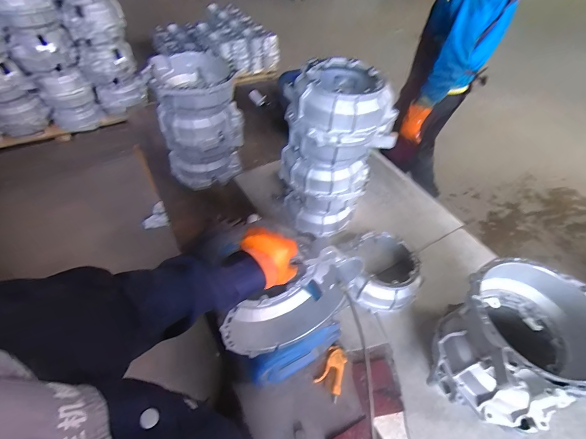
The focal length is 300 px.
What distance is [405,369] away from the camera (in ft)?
3.25

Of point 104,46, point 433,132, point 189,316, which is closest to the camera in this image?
point 189,316

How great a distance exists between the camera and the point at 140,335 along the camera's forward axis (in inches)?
16.41

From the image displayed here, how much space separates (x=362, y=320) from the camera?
43.53 inches

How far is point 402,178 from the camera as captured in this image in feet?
5.24

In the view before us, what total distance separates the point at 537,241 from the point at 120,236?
2694 millimetres

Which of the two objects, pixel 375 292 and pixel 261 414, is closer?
pixel 261 414

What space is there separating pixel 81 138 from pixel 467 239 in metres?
2.71

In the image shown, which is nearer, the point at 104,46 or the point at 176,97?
the point at 176,97

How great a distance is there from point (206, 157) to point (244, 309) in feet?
2.85

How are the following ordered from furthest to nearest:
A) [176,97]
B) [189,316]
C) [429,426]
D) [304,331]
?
[176,97], [429,426], [304,331], [189,316]

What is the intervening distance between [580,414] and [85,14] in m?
3.03

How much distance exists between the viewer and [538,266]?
2.653ft

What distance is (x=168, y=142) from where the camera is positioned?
136.1 cm

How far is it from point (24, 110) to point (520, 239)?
3529 millimetres

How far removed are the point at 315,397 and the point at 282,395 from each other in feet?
0.33

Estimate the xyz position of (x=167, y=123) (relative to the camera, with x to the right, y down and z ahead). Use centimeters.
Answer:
(-53.6, -40.9, 127.9)

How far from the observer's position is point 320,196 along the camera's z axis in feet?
3.63

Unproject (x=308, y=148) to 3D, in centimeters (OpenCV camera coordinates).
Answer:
(5.1, -24.3, 101.9)

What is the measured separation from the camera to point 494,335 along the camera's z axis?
0.68 metres

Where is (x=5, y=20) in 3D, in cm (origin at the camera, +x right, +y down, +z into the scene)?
(-178.3, -123.4, 185.5)

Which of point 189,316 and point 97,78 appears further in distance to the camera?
point 97,78

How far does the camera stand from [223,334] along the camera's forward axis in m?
0.61
